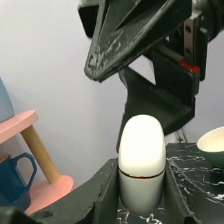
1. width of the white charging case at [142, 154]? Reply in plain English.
The white charging case at [142, 154] is approximately 2.1 cm in width.
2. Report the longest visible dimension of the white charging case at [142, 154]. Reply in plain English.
Measured end to end, the white charging case at [142, 154] is approximately 5.0 cm.
